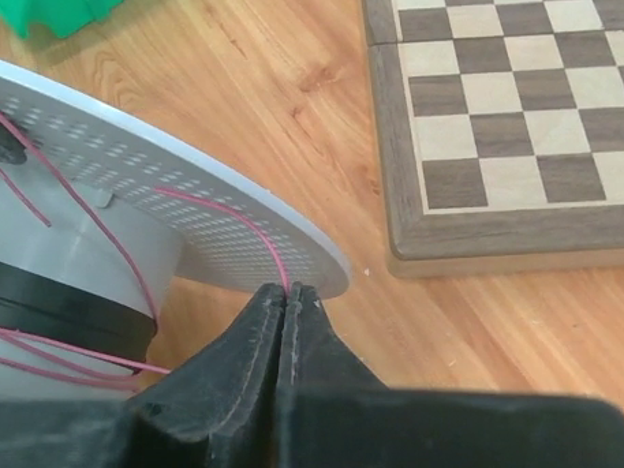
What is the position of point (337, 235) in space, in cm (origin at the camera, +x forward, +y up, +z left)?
(32.6, -0.1, -1.4)

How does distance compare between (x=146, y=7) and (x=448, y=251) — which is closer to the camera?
(x=448, y=251)

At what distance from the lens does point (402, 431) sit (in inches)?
1.29

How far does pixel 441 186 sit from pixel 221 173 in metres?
0.202

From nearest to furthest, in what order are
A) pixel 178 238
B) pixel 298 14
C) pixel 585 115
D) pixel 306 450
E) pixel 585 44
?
pixel 306 450 → pixel 178 238 → pixel 585 115 → pixel 585 44 → pixel 298 14

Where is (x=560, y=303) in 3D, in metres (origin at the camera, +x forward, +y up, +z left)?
(0.303, -0.036, -0.128)

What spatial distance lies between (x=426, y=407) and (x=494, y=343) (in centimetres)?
27.8

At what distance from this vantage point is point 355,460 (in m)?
0.032

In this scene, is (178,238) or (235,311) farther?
(235,311)

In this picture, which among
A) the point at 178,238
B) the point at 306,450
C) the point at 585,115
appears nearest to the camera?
the point at 306,450

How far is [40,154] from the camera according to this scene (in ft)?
0.462

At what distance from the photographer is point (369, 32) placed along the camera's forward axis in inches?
14.28

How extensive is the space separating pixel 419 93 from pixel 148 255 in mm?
215

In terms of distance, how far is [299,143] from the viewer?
14.04 inches

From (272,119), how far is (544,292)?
0.187 m

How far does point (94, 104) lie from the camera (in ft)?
0.376

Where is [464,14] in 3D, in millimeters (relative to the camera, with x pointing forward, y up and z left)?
(367, 138, -96)

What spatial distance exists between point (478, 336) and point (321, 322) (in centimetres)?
20.2

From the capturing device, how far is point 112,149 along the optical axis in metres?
0.131

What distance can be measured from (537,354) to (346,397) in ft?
0.931

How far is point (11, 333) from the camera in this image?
154mm

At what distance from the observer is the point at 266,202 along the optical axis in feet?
0.451

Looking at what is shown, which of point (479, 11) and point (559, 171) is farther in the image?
point (479, 11)
